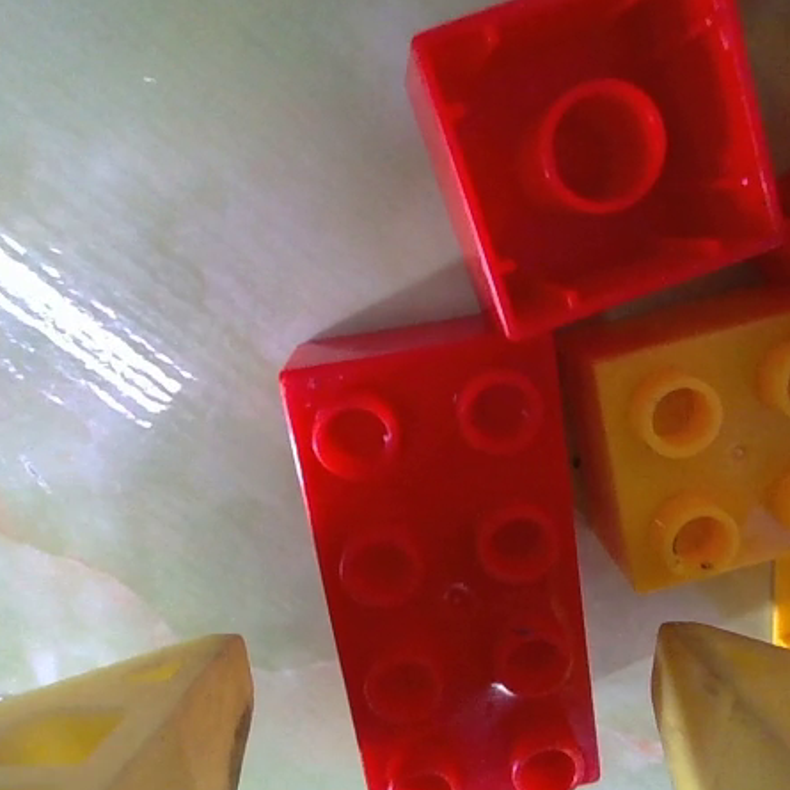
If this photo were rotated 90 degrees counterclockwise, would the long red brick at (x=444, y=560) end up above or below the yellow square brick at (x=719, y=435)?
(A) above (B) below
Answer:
(B) below
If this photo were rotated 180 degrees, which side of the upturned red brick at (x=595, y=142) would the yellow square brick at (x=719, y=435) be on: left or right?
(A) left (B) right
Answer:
(A) left
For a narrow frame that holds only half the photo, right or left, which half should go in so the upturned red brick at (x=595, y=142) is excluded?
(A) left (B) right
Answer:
(A) left
